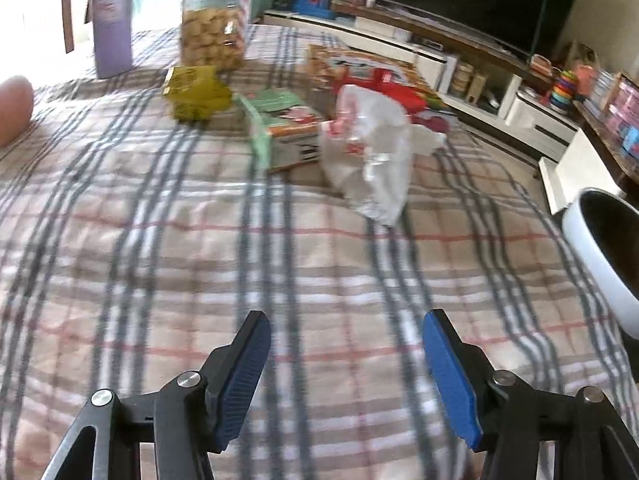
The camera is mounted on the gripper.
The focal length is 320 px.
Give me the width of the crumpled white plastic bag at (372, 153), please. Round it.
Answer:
roughly 7 cm
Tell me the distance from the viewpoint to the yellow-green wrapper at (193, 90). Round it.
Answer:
roughly 24 cm
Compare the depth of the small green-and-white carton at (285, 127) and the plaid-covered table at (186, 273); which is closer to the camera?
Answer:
the plaid-covered table
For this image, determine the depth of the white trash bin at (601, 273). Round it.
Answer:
roughly 20 cm
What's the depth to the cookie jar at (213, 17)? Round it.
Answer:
roughly 30 cm
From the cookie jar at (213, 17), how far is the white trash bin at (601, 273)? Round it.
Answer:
roughly 48 cm
